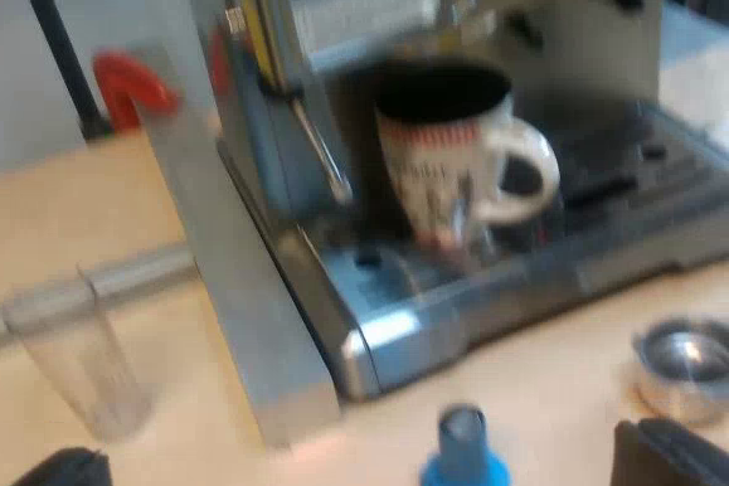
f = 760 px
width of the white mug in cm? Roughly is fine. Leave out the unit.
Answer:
8
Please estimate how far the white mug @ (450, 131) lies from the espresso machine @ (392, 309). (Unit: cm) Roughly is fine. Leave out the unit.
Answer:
11
